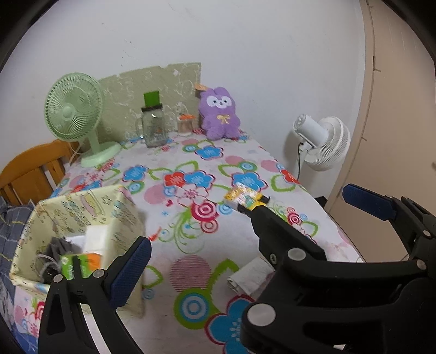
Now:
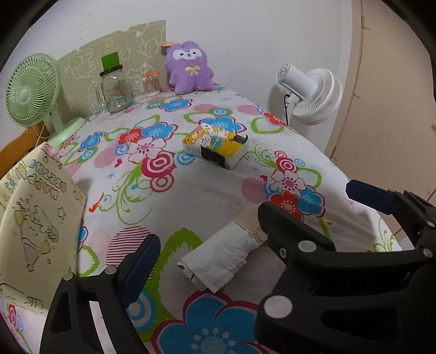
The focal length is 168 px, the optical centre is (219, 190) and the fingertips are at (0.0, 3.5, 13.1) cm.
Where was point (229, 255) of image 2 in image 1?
[257, 276]
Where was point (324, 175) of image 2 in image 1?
[320, 227]
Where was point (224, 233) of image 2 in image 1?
[254, 263]
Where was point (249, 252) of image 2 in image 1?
[267, 274]
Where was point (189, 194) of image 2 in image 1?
[229, 236]
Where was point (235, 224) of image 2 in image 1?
[260, 258]
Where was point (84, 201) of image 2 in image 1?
[143, 231]
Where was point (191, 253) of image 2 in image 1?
[235, 273]
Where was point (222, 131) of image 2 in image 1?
[252, 191]
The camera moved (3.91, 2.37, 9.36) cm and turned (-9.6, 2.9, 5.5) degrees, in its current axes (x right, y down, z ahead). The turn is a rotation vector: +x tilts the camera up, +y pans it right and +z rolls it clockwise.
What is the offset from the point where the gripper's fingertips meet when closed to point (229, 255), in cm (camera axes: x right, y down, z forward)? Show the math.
In image 1: (257, 276)
Lens distortion: too large to triangulate
Depth by eye ≈ 11.3 cm
Right of the camera ≈ 0.7 cm
Down from the camera ≈ 4.6 cm
Offset = (right, down, depth) - fingertips = (0.7, 4.6, 11.3) - (0.0, 3.5, 13.1) = (0.7, 1.1, -1.8) cm
Is that point where the fingertips would close? yes
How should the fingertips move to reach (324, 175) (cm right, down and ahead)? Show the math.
In image 1: (320, 227)
Lens distortion: too large to triangulate
Depth by eye ≈ 19.0 cm
Right of the camera ≈ 13.9 cm
Down from the camera ≈ -2.0 cm
Offset = (right, down, depth) - fingertips = (13.9, -2.0, 19.0) - (0.0, 3.5, 13.1) = (13.9, -5.5, 5.9) cm
Is that point where the fingertips would close? no
